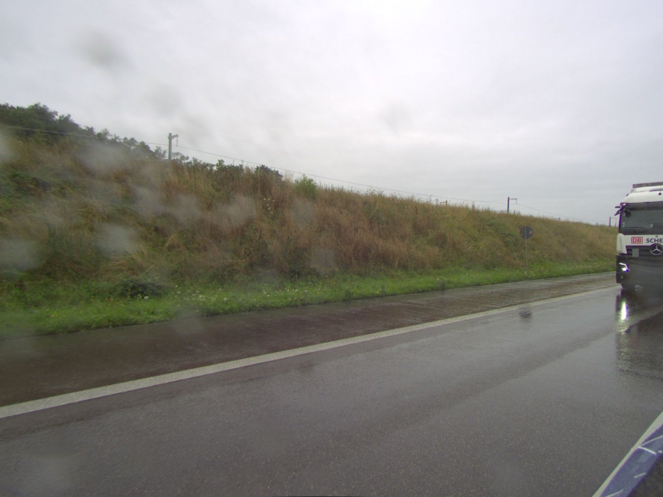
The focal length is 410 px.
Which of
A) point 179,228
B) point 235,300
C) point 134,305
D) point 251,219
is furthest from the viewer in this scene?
point 251,219

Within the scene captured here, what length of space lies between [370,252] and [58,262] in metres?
11.4

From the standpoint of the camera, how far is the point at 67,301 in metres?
9.14

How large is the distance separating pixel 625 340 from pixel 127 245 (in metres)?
17.0

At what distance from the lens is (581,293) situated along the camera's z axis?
13.1 m

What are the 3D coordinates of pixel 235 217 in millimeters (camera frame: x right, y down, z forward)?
(-3441, -1070, 14611)

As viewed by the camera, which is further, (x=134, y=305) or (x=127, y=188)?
(x=127, y=188)

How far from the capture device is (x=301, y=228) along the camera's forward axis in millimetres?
16070

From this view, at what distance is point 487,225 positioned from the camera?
29.6m

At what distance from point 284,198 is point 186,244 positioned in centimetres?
756

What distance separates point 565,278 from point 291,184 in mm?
15409

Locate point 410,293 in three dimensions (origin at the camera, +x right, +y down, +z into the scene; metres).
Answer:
(2.55, 1.40, 13.41)

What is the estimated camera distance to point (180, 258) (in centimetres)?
1227

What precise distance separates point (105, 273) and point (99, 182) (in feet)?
16.2

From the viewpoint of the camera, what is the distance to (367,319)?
17.4 m

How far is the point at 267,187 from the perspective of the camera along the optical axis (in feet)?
65.3

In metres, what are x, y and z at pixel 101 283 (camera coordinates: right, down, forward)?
(-5.72, 0.85, 10.10)

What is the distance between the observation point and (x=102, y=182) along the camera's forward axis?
555 inches

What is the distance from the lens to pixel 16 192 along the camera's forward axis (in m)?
11.8

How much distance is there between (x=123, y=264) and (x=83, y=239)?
1.31 meters

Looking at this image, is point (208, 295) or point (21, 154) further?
point (21, 154)

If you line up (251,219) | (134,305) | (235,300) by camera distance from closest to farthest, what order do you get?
(134,305), (235,300), (251,219)

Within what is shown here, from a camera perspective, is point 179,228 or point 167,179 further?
point 167,179
